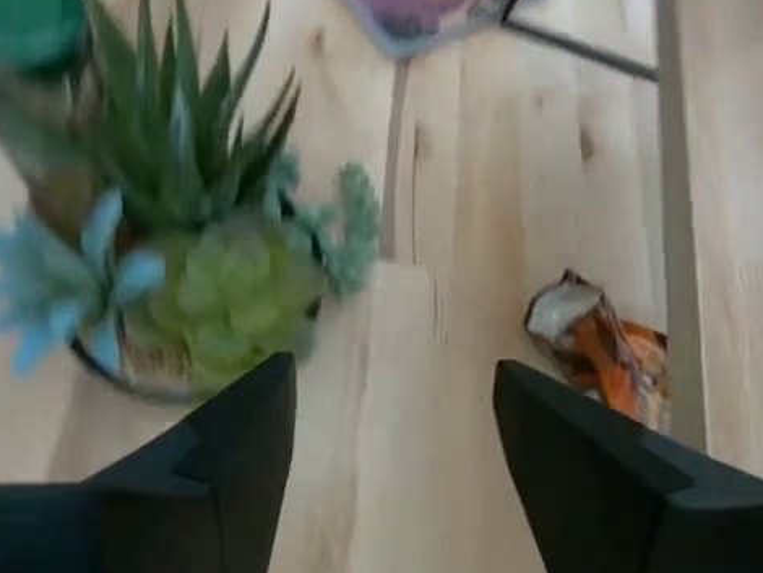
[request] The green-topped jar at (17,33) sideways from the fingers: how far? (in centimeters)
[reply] Left by 11.5 cm.
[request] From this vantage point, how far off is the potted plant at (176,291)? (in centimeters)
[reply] 17.4 cm.
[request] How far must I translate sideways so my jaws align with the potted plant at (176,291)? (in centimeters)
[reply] Left by 6.8 cm.
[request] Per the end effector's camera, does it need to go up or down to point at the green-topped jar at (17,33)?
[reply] Up.
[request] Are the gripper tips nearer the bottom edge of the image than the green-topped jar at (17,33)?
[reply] Yes.
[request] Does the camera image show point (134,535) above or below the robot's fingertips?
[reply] Below.
